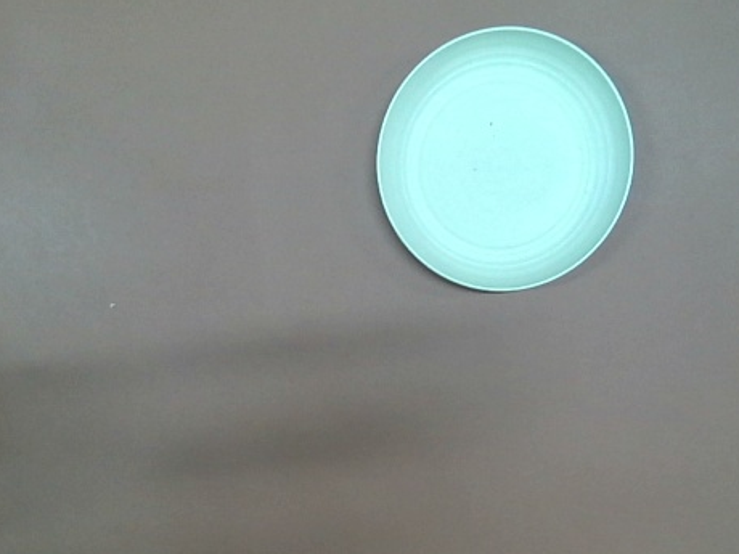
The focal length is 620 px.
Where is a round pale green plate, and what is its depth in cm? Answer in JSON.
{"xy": [506, 145], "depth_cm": 55.8}
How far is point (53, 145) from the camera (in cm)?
58.3
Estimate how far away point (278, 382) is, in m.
0.61
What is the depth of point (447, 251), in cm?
57.4
